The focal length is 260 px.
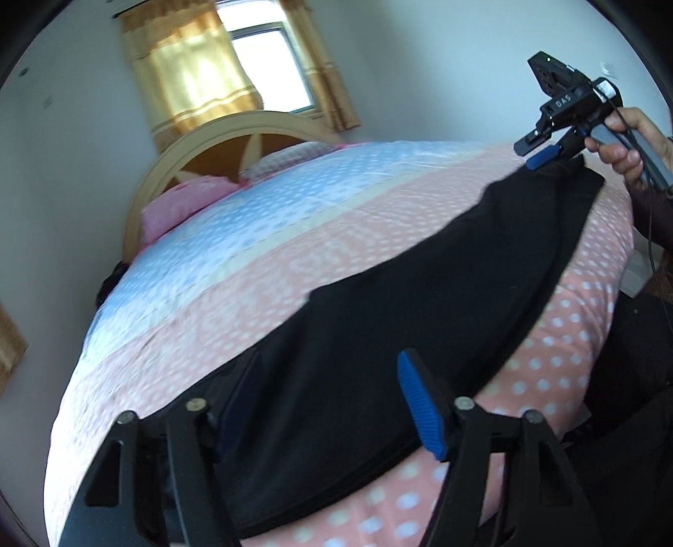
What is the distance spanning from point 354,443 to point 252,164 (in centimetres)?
188.2

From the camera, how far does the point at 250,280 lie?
0.377 m

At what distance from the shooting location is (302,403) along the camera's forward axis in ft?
0.569

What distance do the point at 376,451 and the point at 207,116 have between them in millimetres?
2034

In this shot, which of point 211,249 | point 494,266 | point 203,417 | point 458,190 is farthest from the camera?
point 211,249

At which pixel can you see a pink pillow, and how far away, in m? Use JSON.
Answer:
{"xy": [177, 206], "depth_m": 1.169}

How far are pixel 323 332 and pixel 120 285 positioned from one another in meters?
0.997

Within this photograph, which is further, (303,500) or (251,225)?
(251,225)

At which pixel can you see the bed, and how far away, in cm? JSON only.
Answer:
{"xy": [295, 219], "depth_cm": 53.7}

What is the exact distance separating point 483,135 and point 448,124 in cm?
31.9

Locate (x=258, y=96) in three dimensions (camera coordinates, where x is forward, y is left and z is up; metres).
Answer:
(1.498, 0.532, 1.445)

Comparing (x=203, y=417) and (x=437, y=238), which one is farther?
(x=437, y=238)

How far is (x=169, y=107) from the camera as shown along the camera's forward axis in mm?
1195

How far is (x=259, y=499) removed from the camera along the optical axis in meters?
0.120

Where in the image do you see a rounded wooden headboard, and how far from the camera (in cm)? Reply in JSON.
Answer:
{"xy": [219, 139], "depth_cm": 145.9}

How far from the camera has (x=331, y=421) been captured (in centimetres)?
15.6

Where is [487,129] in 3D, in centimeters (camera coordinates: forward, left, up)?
(128.6, -110.6, 110.3)

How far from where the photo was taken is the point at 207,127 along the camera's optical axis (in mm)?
1383

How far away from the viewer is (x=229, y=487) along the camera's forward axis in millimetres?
129

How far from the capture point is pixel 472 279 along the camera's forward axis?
211mm
